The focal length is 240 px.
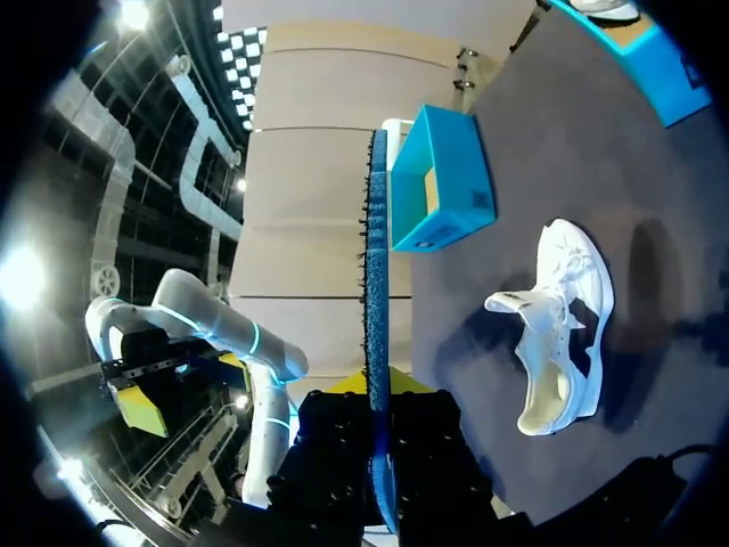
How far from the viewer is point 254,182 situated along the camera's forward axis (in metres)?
1.680

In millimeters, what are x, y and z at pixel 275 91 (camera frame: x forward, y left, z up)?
(1418, 897, 1602)

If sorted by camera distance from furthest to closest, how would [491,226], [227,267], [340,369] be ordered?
[227,267], [340,369], [491,226]

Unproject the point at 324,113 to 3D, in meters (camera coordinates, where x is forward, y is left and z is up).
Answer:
(1.608, 0.471, 1.390)

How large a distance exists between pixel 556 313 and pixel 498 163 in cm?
36.9

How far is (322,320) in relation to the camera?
1745 mm

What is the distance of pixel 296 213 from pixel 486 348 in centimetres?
174.7

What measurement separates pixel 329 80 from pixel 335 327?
2.076 m

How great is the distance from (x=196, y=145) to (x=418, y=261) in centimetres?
548.4

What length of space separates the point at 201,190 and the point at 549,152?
5929 mm

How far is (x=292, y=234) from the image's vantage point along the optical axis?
1.801 m

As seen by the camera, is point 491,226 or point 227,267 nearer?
point 491,226

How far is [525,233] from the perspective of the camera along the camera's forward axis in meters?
0.377

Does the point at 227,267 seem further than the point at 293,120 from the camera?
Yes

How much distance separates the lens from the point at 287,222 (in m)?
1.808

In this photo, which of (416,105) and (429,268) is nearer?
(429,268)

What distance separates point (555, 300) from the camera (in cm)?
21.3

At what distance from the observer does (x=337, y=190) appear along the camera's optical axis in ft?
6.006

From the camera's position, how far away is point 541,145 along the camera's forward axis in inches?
11.81

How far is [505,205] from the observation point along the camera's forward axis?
0.427 metres

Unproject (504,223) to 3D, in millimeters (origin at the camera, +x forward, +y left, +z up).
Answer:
(436, -252, 115)

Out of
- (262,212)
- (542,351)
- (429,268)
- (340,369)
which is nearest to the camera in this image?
(542,351)

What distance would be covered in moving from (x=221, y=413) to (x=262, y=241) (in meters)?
5.552
